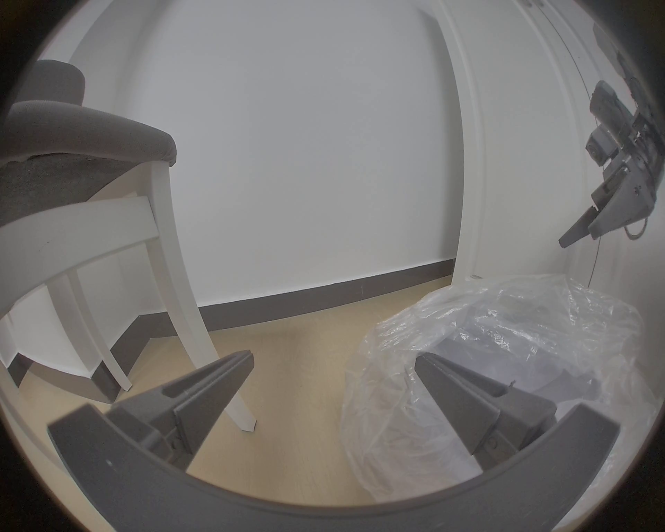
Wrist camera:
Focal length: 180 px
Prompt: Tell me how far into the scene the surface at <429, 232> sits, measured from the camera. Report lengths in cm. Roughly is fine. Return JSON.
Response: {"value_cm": 72}

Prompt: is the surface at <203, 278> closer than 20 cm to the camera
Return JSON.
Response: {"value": false}

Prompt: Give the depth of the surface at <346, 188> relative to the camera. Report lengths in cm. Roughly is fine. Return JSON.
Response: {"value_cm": 53}

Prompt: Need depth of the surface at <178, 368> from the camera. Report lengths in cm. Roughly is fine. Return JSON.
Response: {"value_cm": 34}

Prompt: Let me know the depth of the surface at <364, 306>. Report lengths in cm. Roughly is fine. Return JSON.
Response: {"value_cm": 65}

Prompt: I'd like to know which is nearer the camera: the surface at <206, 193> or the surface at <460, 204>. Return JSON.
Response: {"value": "surface at <206, 193>"}

